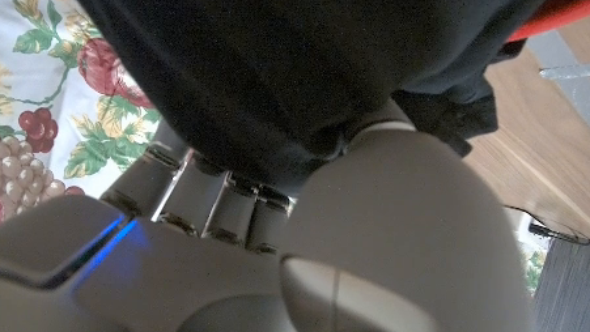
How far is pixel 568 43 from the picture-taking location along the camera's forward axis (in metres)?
0.21

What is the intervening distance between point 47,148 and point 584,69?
1.527 feet

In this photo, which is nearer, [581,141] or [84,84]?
[84,84]

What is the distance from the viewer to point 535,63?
9.46 inches

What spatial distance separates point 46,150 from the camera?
0.28 meters

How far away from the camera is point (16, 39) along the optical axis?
0.27 m

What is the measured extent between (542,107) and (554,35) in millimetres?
104

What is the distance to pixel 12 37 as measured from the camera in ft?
0.87

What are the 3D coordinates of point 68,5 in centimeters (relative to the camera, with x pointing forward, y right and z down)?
(27.4, -23.5, -15.4)

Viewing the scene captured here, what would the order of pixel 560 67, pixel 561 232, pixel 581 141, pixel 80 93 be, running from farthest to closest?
pixel 561 232
pixel 581 141
pixel 80 93
pixel 560 67

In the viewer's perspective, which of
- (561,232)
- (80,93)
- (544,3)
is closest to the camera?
(544,3)

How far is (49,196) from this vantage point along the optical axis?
0.898 feet

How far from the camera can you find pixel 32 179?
0.893 ft

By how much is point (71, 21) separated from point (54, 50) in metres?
0.03

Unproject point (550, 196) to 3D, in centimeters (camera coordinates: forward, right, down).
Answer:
(52.9, 41.5, 4.7)

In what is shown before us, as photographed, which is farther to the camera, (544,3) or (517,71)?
(517,71)

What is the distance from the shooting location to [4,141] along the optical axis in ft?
0.88

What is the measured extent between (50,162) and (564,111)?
0.49 m

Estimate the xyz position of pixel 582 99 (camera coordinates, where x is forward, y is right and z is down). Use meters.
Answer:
(0.262, 0.229, -0.049)

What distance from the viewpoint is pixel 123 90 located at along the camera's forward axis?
0.30 meters

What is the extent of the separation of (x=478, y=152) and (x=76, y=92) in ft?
1.74

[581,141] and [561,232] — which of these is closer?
[581,141]

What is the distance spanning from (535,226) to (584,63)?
0.59 m
